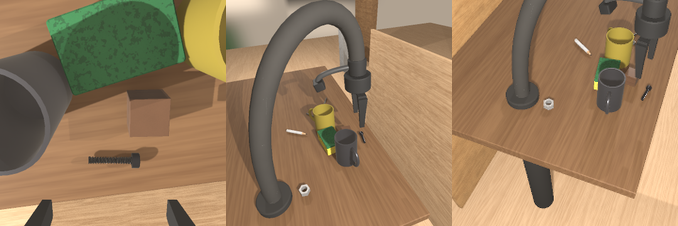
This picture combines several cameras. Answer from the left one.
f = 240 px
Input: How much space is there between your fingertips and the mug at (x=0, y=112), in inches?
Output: Approximately 4.9 in.
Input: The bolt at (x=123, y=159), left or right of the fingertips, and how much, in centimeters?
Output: Right by 1.4 cm.
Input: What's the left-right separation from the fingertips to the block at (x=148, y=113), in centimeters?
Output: Right by 3.3 cm.
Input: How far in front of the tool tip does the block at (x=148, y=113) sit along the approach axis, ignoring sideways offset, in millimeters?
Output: Approximately 63 mm.
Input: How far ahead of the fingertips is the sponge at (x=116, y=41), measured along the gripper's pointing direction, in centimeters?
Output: Approximately 5.6 cm.
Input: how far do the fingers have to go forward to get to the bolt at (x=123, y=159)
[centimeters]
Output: Approximately 9.0 cm.
